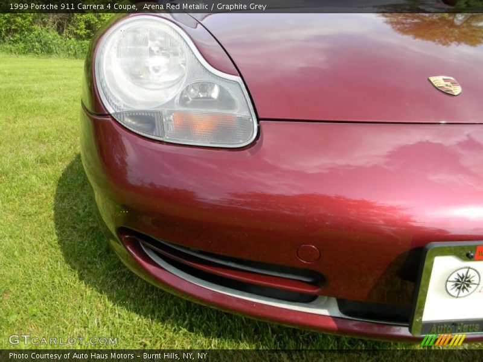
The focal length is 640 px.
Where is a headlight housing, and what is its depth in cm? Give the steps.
Location: (169, 86)
Opposite edges: (99, 43), (253, 139)
Span in the image = √((253 − 99)² + (139 − 43)²) = 181 px
True span ≈ 37.2 cm
Depth = focal length × true span ÷ span in the image = 640 × 37.2 ÷ 181 = 131.5 cm
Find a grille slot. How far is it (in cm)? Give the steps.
Location: (239, 274)
Opposite edges: (139, 240), (319, 292)
Span in the image = √((319 − 139)² + (292 − 240)²) = 187 px
True span ≈ 37.2 cm
Depth = focal length × true span ÷ span in the image = 640 × 37.2 ÷ 187 = 127.3 cm
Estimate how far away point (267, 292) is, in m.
1.281
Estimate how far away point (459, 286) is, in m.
1.166
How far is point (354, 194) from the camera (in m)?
1.139
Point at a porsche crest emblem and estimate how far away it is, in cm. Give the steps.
Location: (446, 84)
Opposite edges: (428, 78), (460, 90)
Span in the image = √((460 − 428)² + (90 − 78)²) = 34 px
True span ≈ 7.1 cm
Depth = focal length × true span ÷ span in the image = 640 × 7.1 ÷ 34 = 133.6 cm
